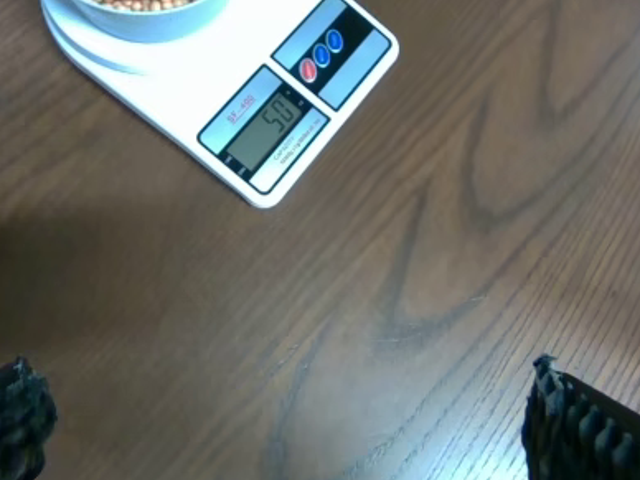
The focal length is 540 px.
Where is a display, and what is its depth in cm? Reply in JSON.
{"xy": [279, 114], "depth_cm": 33.6}
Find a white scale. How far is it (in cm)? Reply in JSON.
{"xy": [213, 84], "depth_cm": 33.0}
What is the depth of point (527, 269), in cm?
34.7
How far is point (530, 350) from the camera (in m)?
0.332
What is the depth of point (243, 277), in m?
0.323
